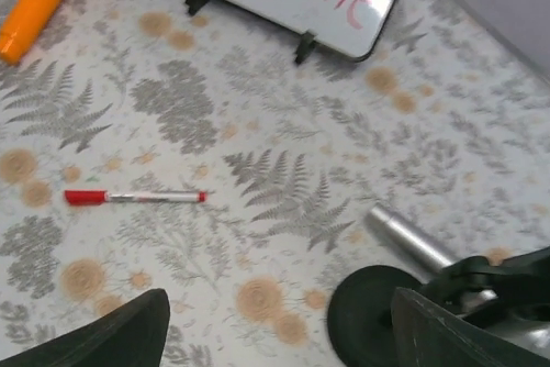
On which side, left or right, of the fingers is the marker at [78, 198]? Left.
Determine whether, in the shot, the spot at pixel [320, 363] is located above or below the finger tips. Below.
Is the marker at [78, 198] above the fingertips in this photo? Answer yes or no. Yes.
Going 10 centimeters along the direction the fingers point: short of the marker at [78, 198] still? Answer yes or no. Yes.
